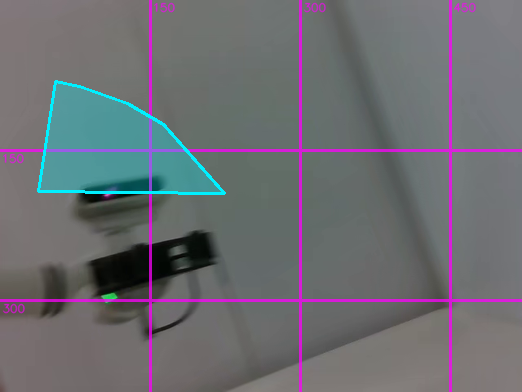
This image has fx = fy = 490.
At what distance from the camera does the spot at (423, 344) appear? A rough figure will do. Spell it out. thirty inches
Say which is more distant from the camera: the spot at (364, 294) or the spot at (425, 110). the spot at (364, 294)
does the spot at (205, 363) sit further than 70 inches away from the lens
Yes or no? no
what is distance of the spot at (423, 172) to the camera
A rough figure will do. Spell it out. thirty-three inches
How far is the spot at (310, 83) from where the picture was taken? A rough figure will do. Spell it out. thirty-four inches
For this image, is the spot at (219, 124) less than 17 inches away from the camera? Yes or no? no
